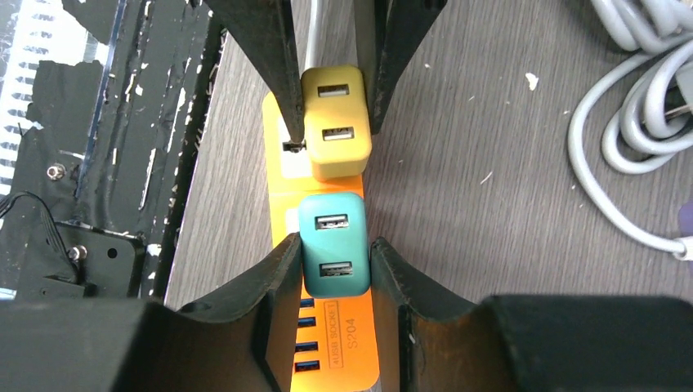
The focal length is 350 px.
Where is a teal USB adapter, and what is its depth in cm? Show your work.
Position in the image: (330, 211)
Endpoints: (330, 194), (338, 296)
Apparent size = √((338 − 330)² + (296 − 194)²) = 102 px
True size ≈ 3.9 cm
Distance = focal length × true size ÷ apparent size = 350 × 3.9 ÷ 102 = 13.4 cm
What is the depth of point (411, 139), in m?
0.213
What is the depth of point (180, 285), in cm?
21.8
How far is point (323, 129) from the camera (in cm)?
13.8
